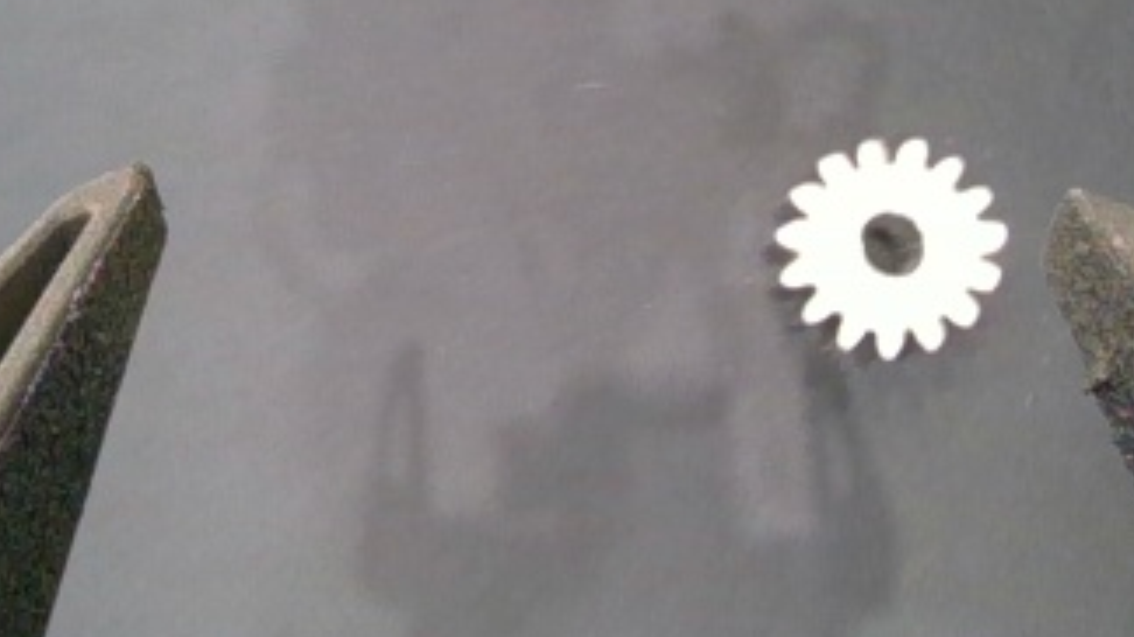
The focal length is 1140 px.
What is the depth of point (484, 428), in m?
0.297
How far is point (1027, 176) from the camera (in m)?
0.291
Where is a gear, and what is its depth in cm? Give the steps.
Position in the image: (887, 236)
Edge pixels: (820, 178), (968, 326)
Apparent size = √((968 - 820)² + (326 - 178)²) = 209 px
True size ≈ 4.7 cm
Distance = focal length · true size / apparent size = 1140 · 4.7 / 209 = 25.6 cm
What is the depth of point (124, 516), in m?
0.303
